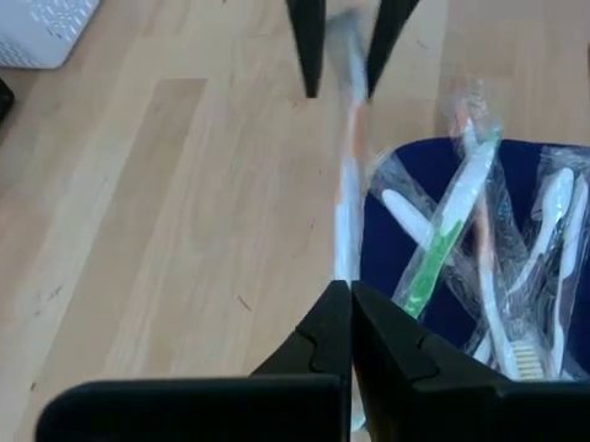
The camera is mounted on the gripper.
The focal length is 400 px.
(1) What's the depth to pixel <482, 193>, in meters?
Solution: About 0.225 meters from the camera.
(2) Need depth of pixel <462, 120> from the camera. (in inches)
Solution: It's 10.4 inches away.
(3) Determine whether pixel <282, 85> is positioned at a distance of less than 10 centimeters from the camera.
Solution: No.
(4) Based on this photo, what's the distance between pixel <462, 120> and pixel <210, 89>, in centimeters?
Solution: ~20.0 centimeters
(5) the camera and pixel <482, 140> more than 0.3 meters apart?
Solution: No.
